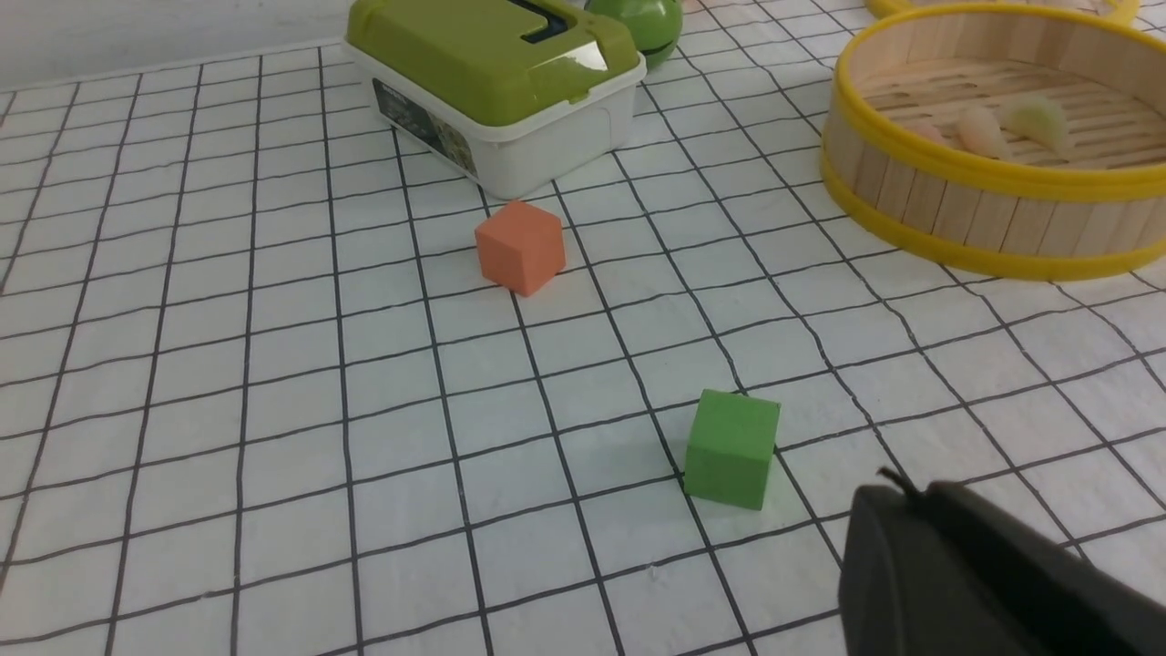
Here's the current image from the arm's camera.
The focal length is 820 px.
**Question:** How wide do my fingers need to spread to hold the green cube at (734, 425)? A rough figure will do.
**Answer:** The estimated width of the green cube at (734, 425) is 3 cm.

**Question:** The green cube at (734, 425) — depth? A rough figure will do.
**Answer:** The z-distance from the camera to the green cube at (734, 425) is 35 cm.

